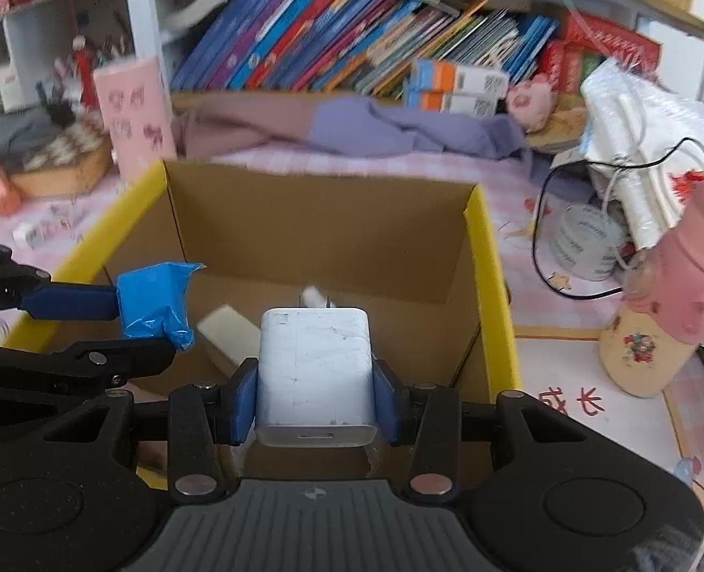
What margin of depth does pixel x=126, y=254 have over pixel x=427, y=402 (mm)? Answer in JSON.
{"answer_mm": 151}

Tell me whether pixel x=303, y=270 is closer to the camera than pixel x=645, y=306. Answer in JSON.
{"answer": false}

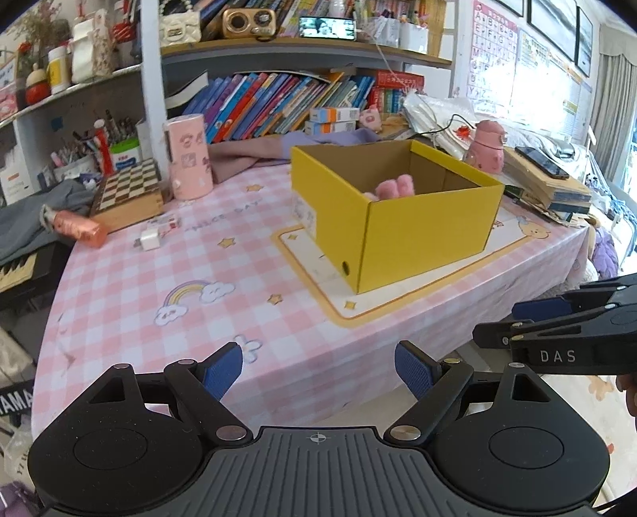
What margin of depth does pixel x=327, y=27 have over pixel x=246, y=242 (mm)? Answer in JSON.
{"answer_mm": 171}

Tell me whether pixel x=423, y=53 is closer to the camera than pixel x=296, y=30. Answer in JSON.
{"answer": false}

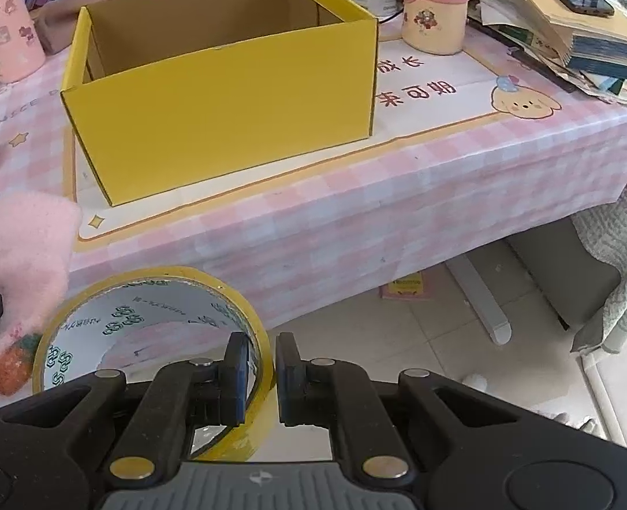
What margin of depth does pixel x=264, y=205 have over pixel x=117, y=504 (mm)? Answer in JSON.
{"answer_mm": 290}

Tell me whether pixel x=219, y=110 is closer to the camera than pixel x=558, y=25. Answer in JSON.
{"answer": true}

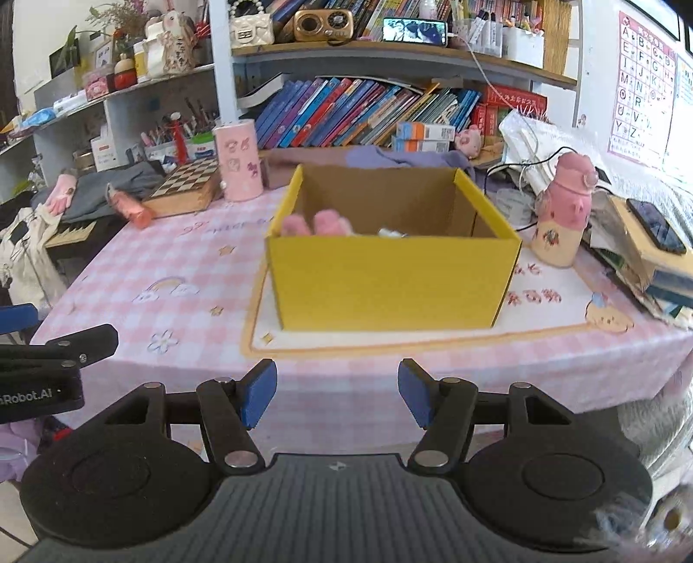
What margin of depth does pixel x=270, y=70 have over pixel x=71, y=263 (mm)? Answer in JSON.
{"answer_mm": 208}

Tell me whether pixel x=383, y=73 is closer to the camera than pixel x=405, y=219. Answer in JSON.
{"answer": false}

